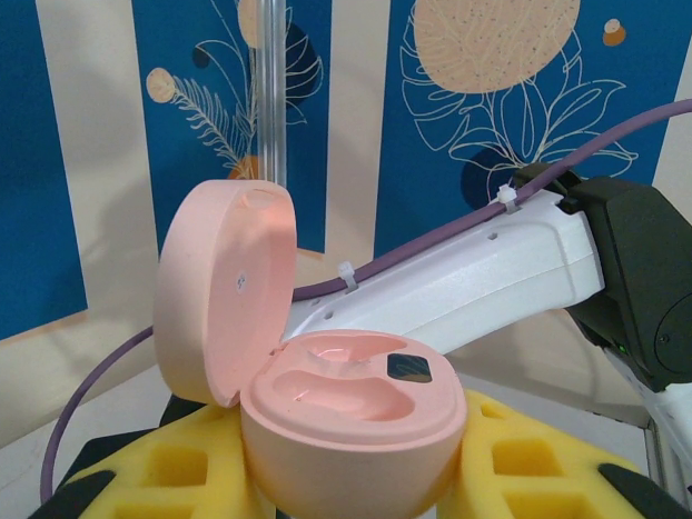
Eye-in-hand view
**What distance is point (x=278, y=211) from the camera at? No need to be exact.**
about 10 cm

**Out of point (x=362, y=172) and point (x=668, y=130), which one is the farther away?**
point (x=362, y=172)

**Assess if point (x=236, y=32) is at a larger distance from the camera than point (x=630, y=370). Yes or no?**
yes

**Which of these is closer to the viewer: point (x=458, y=337) or point (x=353, y=253)?**
point (x=458, y=337)

**Point (x=630, y=370) to point (x=236, y=32), how far? No need to be exact.**
about 79 cm

**Let me check the distance from point (x=278, y=211) to point (x=458, y=337). No need to be exact.**
about 15 cm

